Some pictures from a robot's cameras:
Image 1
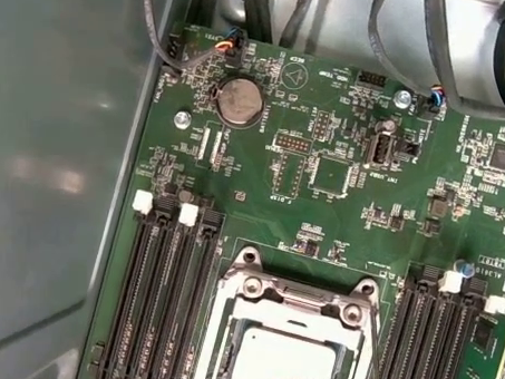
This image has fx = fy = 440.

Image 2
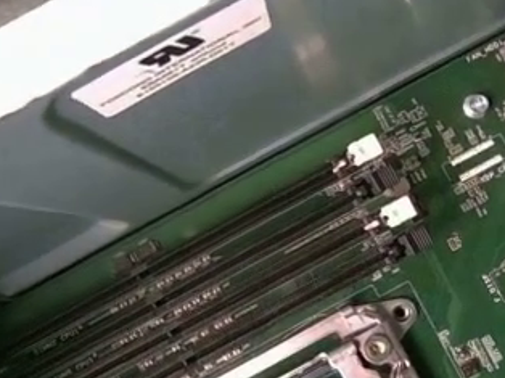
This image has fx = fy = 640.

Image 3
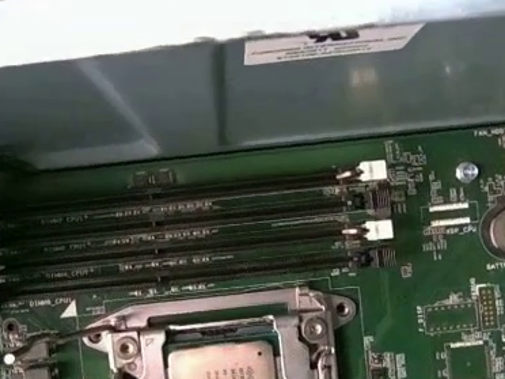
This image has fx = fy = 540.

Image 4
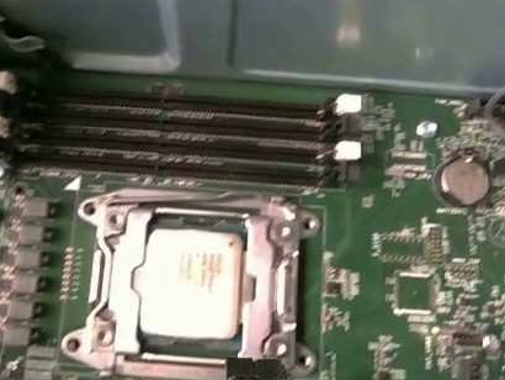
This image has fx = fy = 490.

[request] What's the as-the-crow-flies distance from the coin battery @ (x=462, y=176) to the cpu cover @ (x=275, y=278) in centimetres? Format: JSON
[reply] {"value_cm": 9.2}
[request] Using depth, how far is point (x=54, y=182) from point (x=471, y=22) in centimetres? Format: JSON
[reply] {"value_cm": 17.5}
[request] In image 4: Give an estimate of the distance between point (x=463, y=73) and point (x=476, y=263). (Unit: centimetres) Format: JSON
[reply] {"value_cm": 8.1}
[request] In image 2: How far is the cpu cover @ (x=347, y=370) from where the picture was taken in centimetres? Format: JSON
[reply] {"value_cm": 18.9}
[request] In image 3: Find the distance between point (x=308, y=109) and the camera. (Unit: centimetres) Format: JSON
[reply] {"value_cm": 15.2}
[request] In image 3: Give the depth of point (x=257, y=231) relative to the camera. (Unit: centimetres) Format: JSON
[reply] {"value_cm": 20.1}
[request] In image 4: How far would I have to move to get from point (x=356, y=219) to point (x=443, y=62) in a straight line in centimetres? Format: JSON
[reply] {"value_cm": 7.3}
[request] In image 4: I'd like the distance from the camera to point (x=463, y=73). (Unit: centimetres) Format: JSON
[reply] {"value_cm": 21.0}
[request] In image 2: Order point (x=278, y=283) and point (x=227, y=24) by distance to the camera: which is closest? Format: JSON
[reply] {"value": "point (x=227, y=24)"}
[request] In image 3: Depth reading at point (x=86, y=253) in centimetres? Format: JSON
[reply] {"value_cm": 19.8}
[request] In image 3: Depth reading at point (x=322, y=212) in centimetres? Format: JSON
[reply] {"value_cm": 20.1}
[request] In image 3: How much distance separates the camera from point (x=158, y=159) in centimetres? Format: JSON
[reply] {"value_cm": 20.3}
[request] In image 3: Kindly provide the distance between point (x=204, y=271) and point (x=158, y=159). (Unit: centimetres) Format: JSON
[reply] {"value_cm": 4.5}
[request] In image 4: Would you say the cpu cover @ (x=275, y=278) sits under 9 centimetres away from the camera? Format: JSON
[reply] {"value": false}
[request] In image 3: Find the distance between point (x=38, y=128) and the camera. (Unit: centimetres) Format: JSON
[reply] {"value_cm": 15.4}
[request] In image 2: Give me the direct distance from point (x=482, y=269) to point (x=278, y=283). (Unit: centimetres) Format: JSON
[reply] {"value_cm": 6.5}
